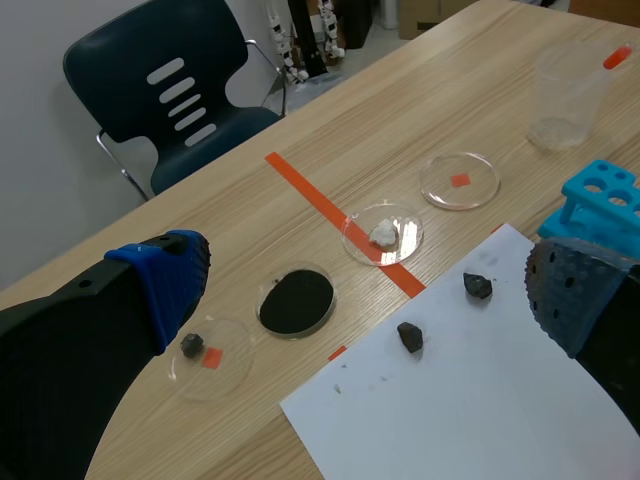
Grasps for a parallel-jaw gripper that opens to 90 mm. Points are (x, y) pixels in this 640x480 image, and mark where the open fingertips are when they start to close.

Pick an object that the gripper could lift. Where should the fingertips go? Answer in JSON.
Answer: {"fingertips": [[390, 346], [432, 331]]}

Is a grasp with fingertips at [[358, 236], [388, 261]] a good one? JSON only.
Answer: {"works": false, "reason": "slips"}

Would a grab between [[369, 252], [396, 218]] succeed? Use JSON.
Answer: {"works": true}

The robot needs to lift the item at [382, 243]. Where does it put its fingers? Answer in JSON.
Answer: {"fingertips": [[369, 228], [404, 245]]}

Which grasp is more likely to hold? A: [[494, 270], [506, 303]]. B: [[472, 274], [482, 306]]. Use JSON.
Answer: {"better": "B", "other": "misses"}

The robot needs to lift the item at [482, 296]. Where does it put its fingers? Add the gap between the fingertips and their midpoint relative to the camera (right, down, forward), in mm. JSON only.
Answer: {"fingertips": [[471, 308], [480, 273]], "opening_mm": 41, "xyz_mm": [148, 43, 382]}

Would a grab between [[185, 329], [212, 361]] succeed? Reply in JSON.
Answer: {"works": true}

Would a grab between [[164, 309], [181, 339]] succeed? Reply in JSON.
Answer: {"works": false, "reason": "misses"}

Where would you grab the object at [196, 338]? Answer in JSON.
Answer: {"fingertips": [[187, 331], [205, 365]]}

